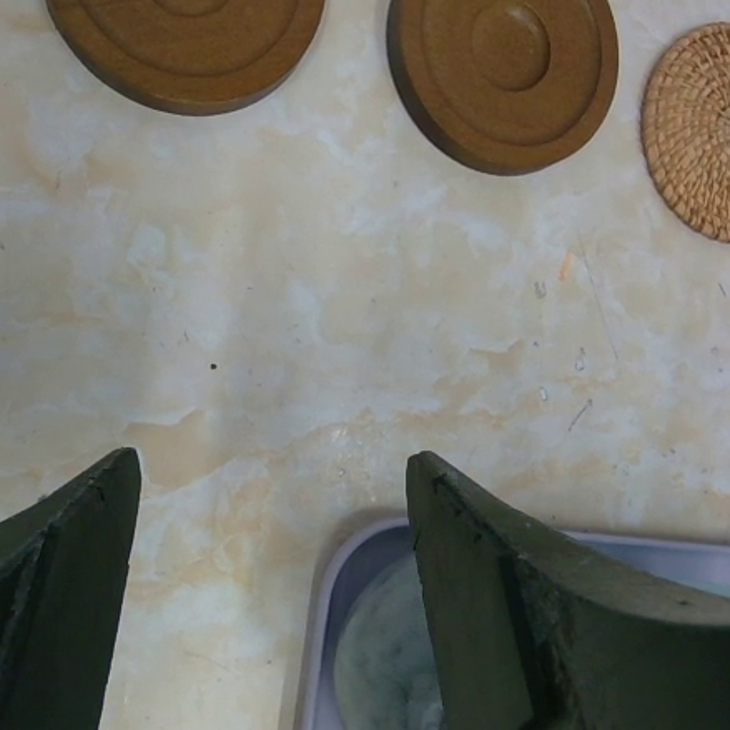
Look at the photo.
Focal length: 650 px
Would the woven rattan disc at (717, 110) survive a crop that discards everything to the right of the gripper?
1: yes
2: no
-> 2
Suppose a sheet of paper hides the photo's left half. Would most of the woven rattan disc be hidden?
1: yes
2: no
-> 2
